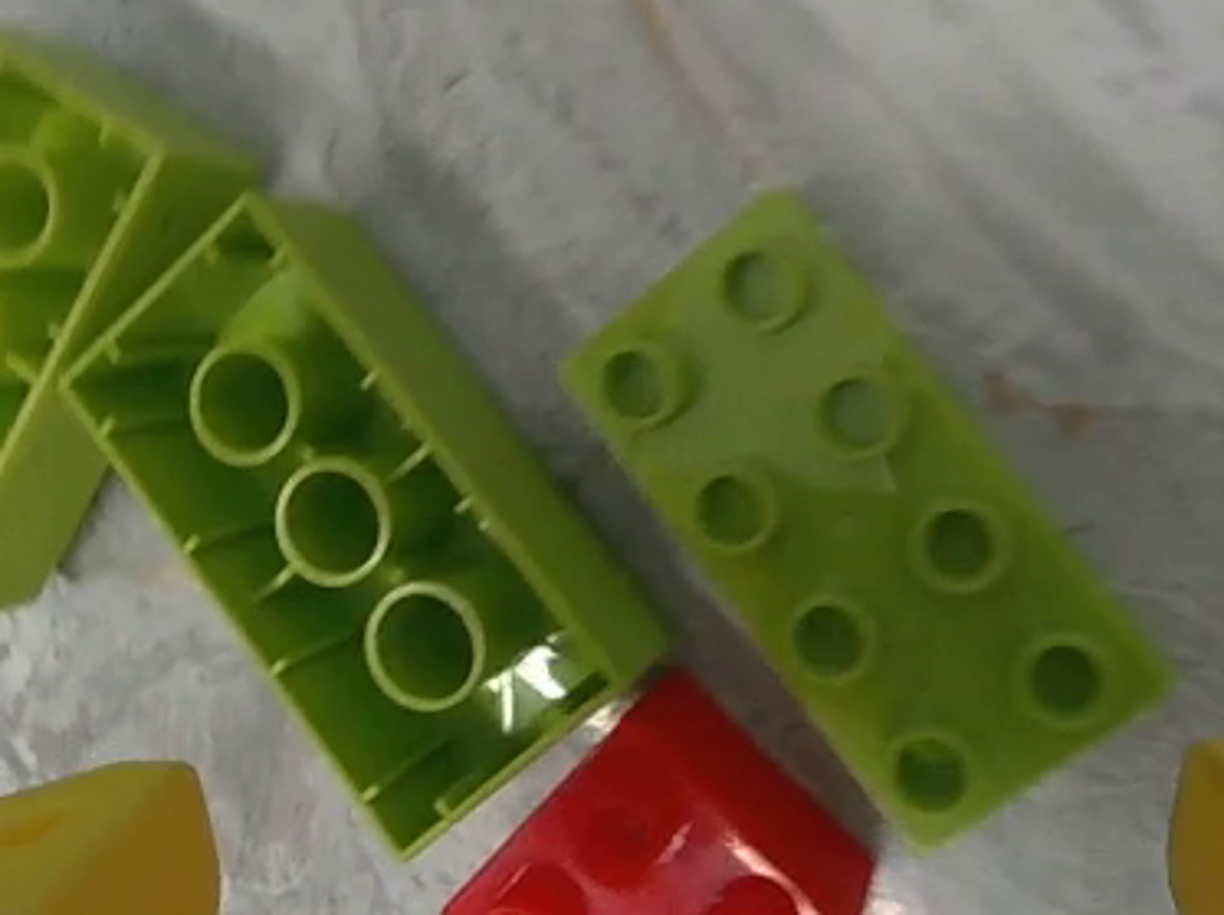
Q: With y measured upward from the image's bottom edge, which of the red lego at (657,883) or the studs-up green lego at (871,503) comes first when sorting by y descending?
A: the studs-up green lego
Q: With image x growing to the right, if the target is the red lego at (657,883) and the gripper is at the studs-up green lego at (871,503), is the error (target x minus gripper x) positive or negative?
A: negative
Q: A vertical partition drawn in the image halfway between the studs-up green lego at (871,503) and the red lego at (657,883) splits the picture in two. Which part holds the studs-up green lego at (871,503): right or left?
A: right
